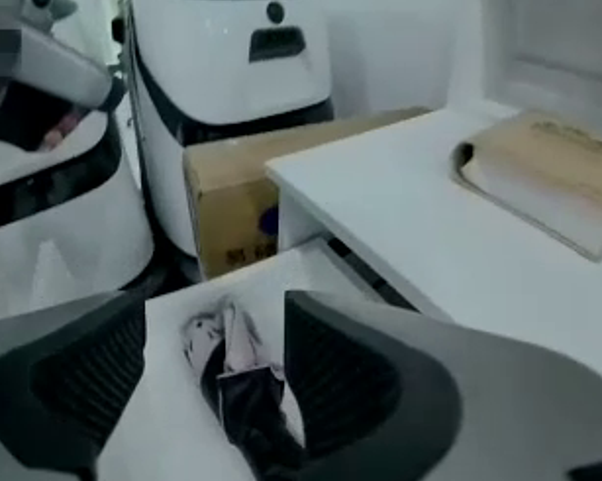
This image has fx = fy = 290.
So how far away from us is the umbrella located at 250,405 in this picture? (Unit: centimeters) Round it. About 28 centimeters
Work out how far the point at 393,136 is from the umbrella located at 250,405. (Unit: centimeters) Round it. About 36 centimeters
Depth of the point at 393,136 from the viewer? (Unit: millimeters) About 404 millimeters
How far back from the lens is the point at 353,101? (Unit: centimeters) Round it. About 99 centimeters
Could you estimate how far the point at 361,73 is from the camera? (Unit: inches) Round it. About 36 inches
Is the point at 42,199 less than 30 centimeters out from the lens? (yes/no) No
